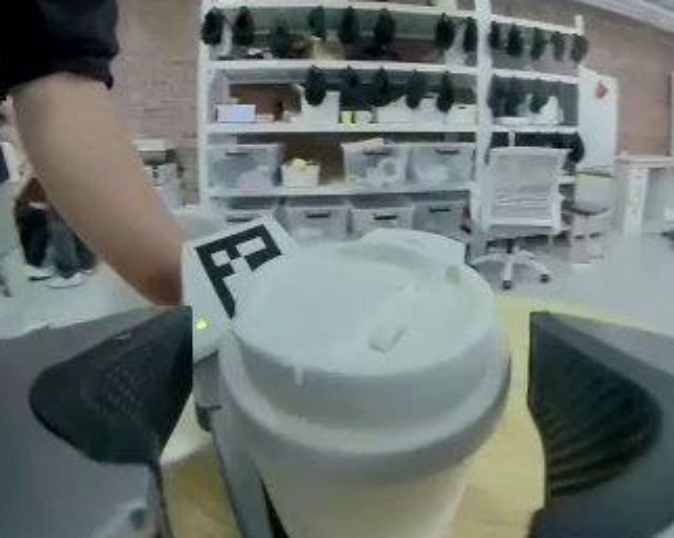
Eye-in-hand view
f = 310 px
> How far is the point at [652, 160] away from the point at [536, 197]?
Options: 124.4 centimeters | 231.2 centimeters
231.2 centimeters
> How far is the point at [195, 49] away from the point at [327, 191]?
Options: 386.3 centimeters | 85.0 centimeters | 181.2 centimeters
181.2 centimeters
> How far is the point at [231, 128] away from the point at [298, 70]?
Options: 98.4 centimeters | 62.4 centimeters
62.4 centimeters
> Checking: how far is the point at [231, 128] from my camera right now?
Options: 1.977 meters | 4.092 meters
1.977 meters
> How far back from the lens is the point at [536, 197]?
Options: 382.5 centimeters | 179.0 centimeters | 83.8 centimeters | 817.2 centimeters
179.0 centimeters
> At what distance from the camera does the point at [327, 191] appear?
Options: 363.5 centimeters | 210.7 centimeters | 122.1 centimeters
210.7 centimeters
